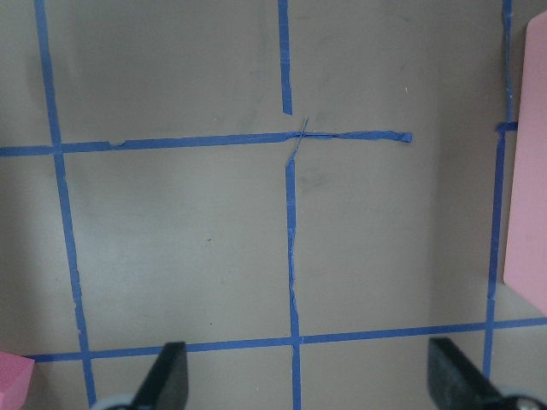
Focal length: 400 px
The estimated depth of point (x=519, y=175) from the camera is 434 mm.
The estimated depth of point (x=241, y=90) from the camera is 414 mm.
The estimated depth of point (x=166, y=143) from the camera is 420 mm.
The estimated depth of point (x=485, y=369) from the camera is 488 mm.
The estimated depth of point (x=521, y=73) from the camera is 425 mm.
